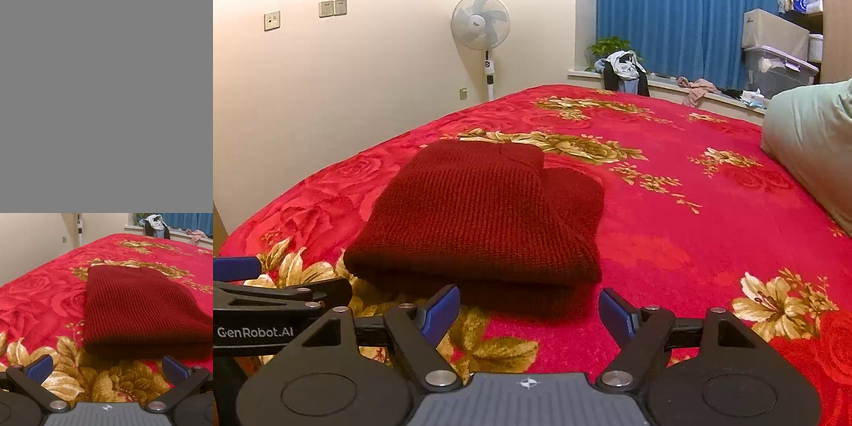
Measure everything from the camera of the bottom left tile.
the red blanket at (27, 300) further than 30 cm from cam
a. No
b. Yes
b

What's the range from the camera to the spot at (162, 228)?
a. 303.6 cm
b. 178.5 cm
b

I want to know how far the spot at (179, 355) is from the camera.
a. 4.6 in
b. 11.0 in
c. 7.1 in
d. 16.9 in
b

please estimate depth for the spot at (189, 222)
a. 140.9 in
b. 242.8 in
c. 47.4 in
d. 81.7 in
d

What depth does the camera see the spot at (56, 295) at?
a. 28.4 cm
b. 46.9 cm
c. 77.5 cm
b

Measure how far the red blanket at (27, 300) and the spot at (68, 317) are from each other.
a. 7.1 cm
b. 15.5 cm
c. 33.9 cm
b

